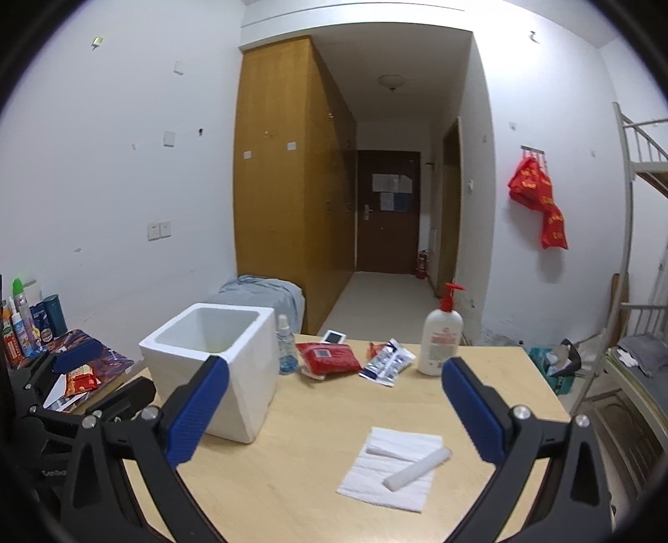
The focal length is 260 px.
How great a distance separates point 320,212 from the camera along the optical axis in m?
2.092

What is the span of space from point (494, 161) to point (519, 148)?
0.228 metres

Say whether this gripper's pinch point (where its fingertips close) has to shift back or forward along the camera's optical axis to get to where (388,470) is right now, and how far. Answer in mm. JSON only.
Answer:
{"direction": "forward", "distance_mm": 152}

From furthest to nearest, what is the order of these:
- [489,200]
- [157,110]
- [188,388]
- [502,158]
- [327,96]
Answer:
[327,96] → [489,200] → [502,158] → [157,110] → [188,388]

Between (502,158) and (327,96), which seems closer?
(502,158)

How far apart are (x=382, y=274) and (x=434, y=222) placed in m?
1.261

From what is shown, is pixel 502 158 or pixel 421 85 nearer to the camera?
pixel 502 158

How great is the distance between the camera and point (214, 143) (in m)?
1.450

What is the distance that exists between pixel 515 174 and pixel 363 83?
207.4cm

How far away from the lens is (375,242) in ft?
13.660

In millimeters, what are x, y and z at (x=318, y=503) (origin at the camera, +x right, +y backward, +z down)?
(-20, -233, 275)

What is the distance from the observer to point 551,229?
3.889 feet

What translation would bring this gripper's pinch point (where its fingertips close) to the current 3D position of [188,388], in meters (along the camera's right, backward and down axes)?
(-0.056, 0.050, 0.003)

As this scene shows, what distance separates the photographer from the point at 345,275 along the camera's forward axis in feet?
11.427

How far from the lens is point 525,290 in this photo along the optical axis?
55.32 inches

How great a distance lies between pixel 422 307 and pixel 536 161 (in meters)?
2.040

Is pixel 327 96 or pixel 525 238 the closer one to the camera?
pixel 525 238

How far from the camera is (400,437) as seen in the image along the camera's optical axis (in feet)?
1.103

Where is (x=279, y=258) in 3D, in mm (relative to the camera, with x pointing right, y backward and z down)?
(-408, -1848, -193)

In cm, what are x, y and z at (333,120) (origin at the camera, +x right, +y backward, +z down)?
(-1.3, -223.5, -168.4)

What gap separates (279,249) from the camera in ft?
5.999

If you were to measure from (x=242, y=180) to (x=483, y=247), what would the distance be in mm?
1830

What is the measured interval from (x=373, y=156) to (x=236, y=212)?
2860 mm

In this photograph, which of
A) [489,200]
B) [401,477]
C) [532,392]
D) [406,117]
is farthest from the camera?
[406,117]

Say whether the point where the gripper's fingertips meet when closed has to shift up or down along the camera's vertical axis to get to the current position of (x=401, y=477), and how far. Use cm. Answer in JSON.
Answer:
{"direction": "down", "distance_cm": 22.0}

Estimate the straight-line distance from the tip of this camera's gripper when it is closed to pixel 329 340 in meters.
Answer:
0.500

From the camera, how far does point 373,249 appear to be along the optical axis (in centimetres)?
419.8
